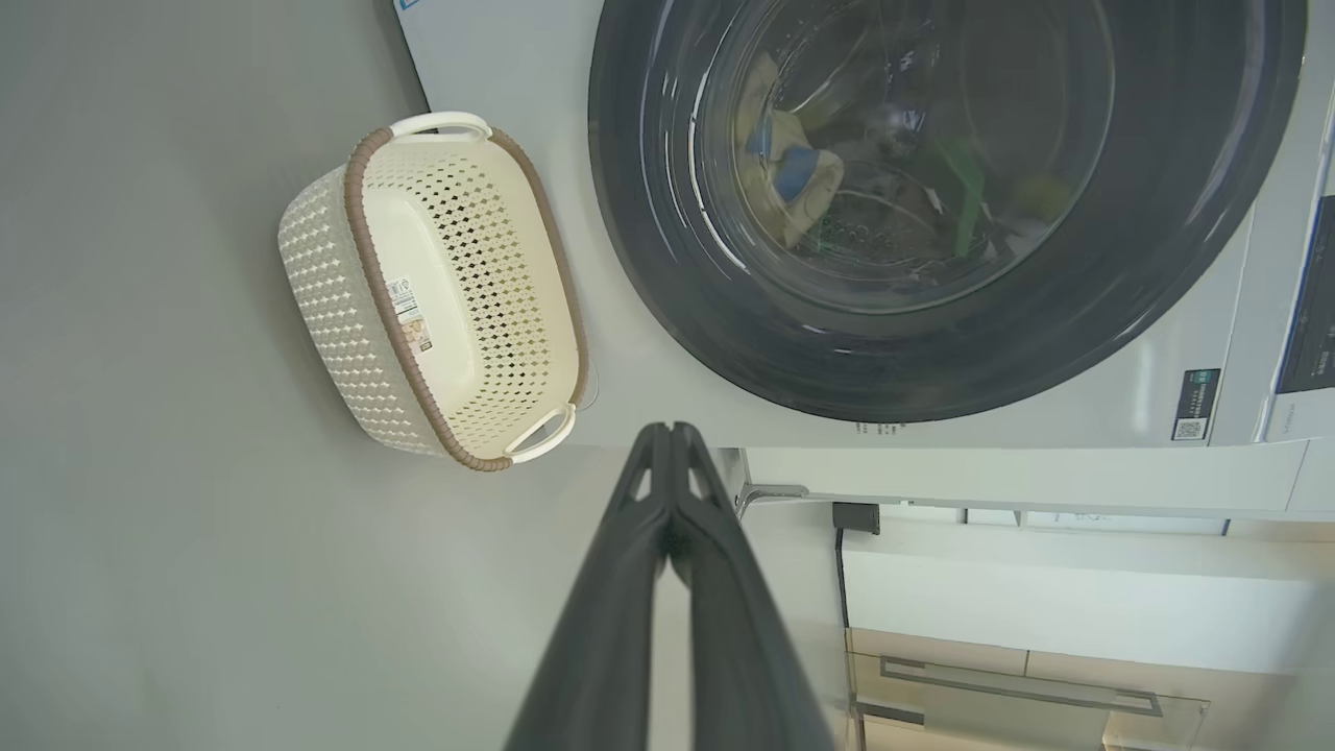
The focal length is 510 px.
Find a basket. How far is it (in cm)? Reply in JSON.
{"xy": [419, 243], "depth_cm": 53.4}
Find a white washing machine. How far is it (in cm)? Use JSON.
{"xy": [939, 220], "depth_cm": 42.6}
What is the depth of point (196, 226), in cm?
35.7
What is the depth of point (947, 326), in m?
0.418
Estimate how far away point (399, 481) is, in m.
0.498
